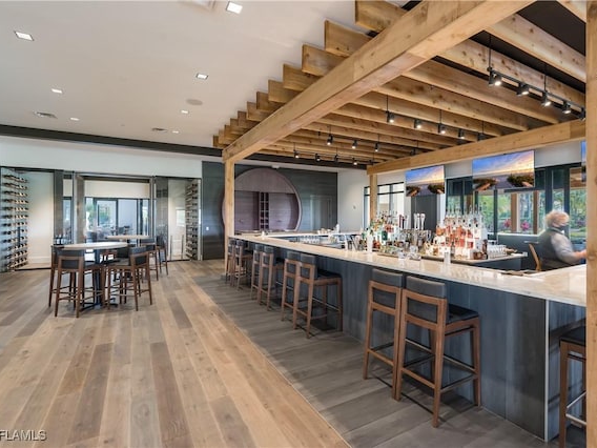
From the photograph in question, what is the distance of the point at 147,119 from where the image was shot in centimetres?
602

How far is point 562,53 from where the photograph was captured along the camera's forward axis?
316cm

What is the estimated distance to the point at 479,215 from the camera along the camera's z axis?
3611 mm

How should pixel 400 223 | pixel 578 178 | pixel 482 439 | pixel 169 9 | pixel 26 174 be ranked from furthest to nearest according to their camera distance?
1. pixel 26 174
2. pixel 578 178
3. pixel 400 223
4. pixel 169 9
5. pixel 482 439

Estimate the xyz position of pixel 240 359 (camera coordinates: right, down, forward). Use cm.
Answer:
(-56, 131, 303)

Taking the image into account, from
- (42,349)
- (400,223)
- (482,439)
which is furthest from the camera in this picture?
(400,223)

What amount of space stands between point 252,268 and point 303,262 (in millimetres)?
2036

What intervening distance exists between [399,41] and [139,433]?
342 centimetres

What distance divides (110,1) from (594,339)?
13.1ft

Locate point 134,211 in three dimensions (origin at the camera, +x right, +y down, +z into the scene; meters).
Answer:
(-5.16, -0.38, 10.01)

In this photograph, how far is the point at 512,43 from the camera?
9.09 feet

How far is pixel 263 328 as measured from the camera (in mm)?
3844

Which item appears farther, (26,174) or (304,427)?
(26,174)

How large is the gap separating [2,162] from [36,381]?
7.56 m

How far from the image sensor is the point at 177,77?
4.20 m

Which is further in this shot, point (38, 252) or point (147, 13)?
point (38, 252)

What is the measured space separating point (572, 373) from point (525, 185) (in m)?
5.98

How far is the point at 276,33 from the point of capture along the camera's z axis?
3.11 meters

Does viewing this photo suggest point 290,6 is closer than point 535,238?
Yes

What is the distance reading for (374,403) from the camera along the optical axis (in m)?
2.28

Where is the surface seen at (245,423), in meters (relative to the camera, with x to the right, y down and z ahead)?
(-0.35, 1.33, 2.09)

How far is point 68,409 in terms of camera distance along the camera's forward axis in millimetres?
2267

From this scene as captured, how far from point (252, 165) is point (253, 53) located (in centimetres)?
699
